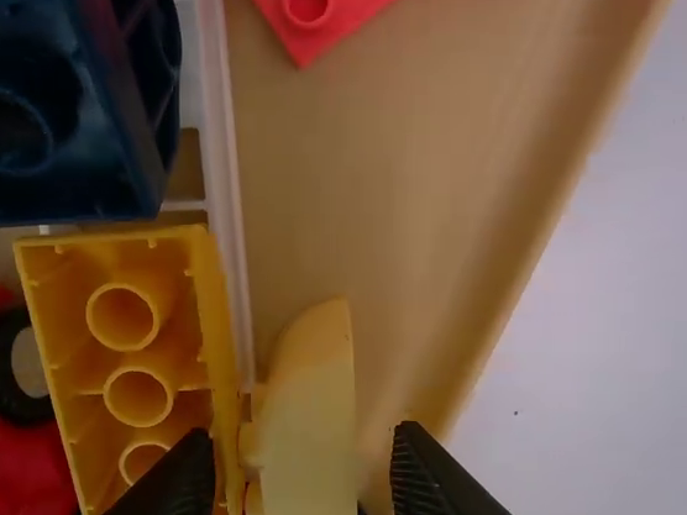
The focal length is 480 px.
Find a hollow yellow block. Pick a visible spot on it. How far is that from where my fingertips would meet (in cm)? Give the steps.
Where the fingertips would meet: at (304, 452), depth ~ 9.5 cm
Hollow yellow block: at (127, 306), depth ~ 8.7 cm
Forward = object depth - fingertip depth = 8.7 - 9.5 = -0.8 cm
Right of the fingertips ~ -3.2 cm
Down from the fingertips ~ -2.9 cm
Distance = sqrt(forward**2 + right**2 + down**2) = sqrt((-0.8)**2 + (-3.2)**2 + (-2.9)**2) = 4.4 cm
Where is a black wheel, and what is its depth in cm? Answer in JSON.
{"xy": [26, 409], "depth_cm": 10.7}
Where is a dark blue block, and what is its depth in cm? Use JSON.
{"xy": [37, 87], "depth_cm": 5.8}
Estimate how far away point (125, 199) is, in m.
0.069
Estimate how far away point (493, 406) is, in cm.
12.8
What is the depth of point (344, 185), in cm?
10.9
